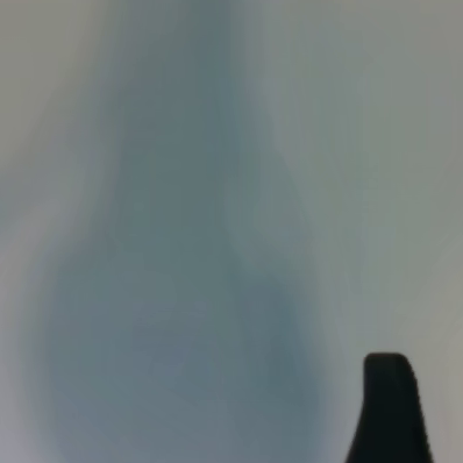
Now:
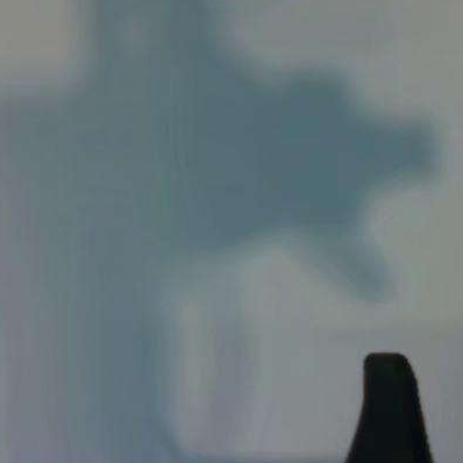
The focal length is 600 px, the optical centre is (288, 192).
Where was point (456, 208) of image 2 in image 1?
out of view
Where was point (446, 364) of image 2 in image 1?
out of view
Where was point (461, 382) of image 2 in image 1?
out of view
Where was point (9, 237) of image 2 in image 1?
out of view
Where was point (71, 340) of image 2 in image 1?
out of view
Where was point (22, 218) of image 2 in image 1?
out of view
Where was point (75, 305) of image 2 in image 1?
out of view
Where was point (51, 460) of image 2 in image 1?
out of view
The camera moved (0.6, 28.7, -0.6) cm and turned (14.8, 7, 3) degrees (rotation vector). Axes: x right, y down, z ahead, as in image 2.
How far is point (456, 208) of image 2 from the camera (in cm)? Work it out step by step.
Same point in image 1: out of view, so can't triangulate
Estimated depth ≈ 27.7 cm
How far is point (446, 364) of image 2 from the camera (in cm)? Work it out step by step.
Same point in image 1: out of view, so can't triangulate
Estimated depth ≈ 27.7 cm
